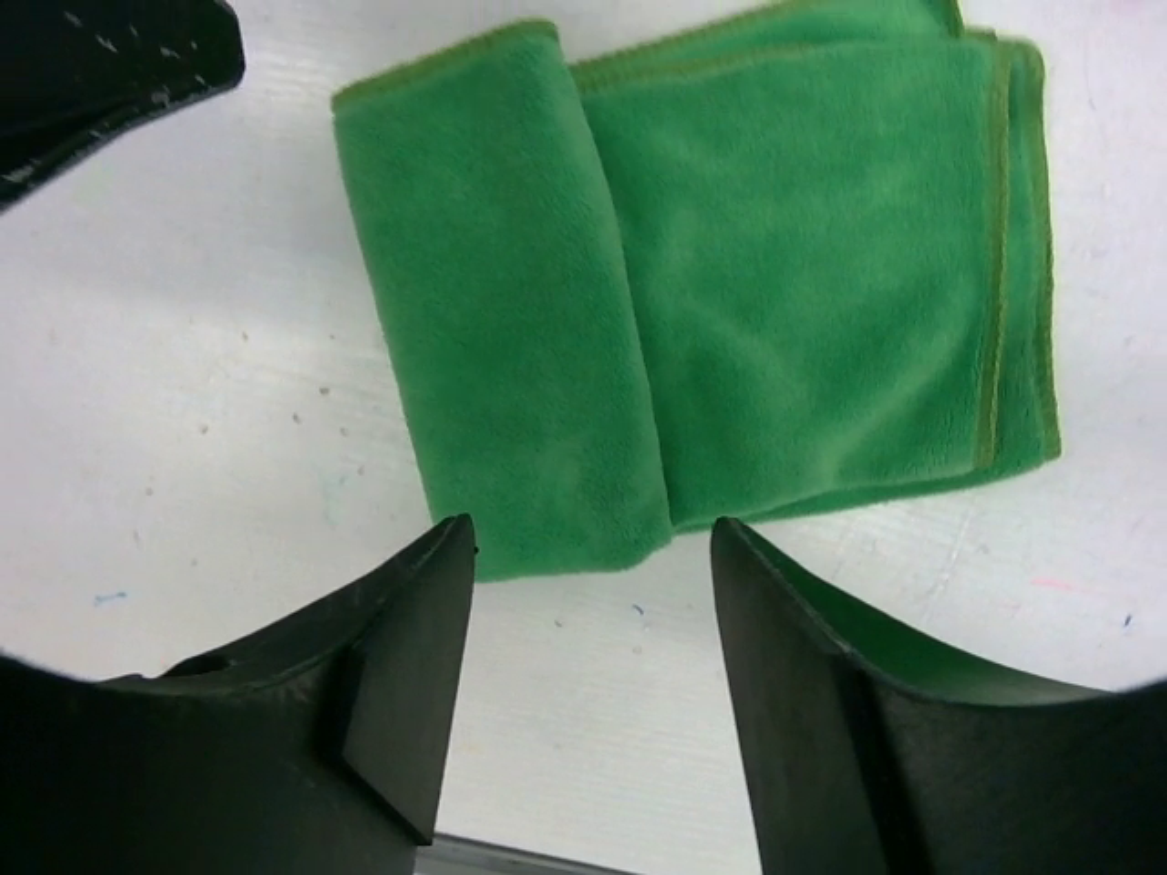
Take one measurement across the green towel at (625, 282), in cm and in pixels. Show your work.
Physical size: about 20.1 cm
Edges: (389, 338), (1043, 184)
Size in pixels = sqrt((1043 - 389)^2 + (338 - 184)^2) = 672 px
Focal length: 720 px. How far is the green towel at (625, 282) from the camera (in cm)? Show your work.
Distance = focal length * physical size / size in pixels = 720 * 20.1 / 672 = 21.5 cm
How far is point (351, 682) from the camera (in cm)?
7.6
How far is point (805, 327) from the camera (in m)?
0.220
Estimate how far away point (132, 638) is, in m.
0.294
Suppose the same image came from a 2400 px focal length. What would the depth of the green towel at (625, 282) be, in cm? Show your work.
Distance = focal length * physical size / size in pixels = 2400 * 20.1 / 672 = 71.8 cm
